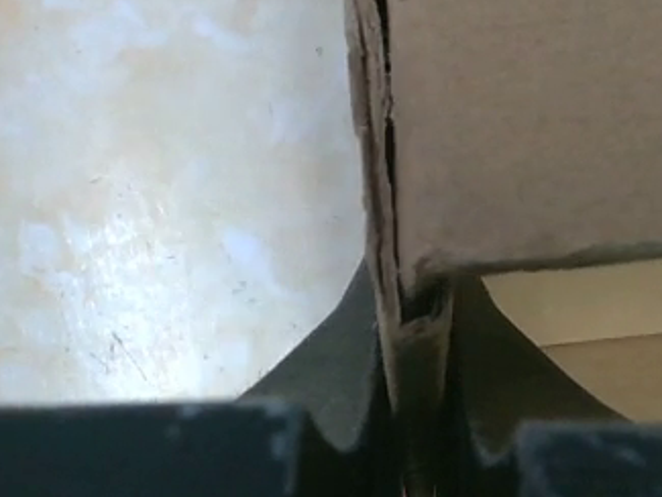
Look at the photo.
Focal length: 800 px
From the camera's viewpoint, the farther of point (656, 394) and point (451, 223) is point (656, 394).
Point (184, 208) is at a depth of 253 millimetres.
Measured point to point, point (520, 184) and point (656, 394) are 170 millimetres apart.
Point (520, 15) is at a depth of 87 millimetres.
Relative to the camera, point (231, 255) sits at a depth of 254 millimetres.
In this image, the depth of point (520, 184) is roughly 78 millimetres.
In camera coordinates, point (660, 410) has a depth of 220 millimetres.
